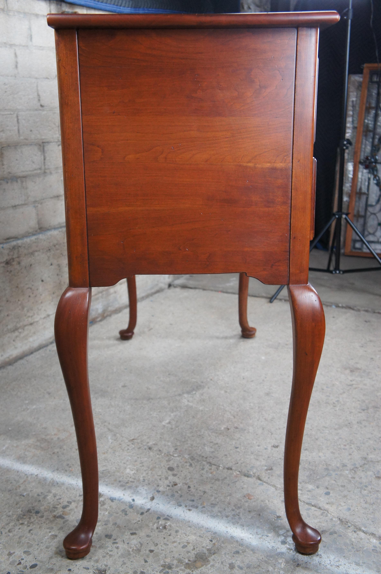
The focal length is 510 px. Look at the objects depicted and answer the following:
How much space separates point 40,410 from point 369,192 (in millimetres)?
2554

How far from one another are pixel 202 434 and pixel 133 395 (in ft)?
0.97

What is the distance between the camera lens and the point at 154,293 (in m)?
2.50

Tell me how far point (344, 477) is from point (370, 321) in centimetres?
109

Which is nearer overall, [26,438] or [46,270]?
[26,438]

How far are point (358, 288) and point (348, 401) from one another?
3.92 ft

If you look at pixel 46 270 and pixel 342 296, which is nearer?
pixel 46 270

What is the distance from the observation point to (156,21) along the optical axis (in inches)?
30.8

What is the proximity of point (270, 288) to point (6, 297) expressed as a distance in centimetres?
139

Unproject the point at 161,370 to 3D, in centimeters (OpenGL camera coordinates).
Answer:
(-10, -28, -170)

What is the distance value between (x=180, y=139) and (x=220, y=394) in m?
0.91

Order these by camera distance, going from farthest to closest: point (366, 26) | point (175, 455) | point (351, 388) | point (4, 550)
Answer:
1. point (366, 26)
2. point (351, 388)
3. point (175, 455)
4. point (4, 550)

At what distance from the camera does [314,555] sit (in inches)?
37.9

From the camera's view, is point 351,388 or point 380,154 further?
point 380,154

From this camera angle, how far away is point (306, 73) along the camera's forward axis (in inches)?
32.3

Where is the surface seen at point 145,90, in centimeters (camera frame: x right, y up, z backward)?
(-7, 32, -83)

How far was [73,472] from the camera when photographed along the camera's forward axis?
3.92 feet

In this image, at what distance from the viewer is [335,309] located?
228 cm

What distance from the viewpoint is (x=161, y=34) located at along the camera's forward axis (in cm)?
81

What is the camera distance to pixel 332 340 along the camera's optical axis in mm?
1936

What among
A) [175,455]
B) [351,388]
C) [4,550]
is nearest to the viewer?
[4,550]

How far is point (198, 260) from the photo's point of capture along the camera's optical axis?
90cm

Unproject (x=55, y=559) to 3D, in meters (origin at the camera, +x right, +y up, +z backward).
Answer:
(-0.25, -0.51, -0.95)
